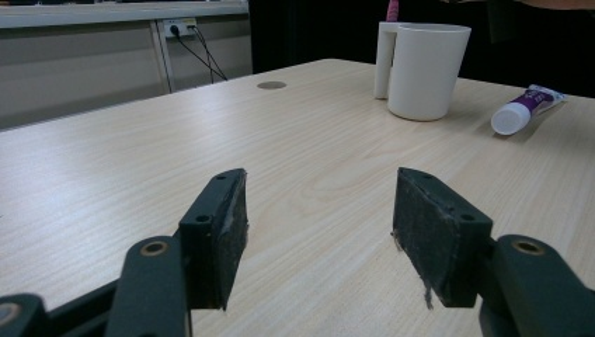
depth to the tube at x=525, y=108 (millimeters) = 293
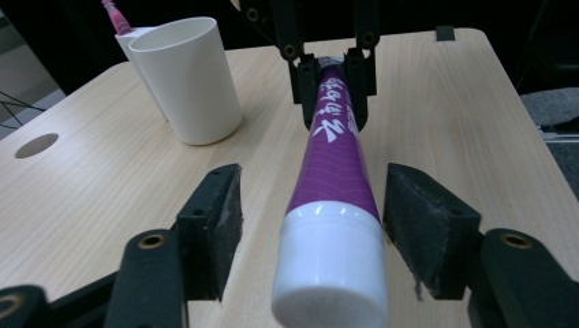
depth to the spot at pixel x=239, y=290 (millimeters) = 171
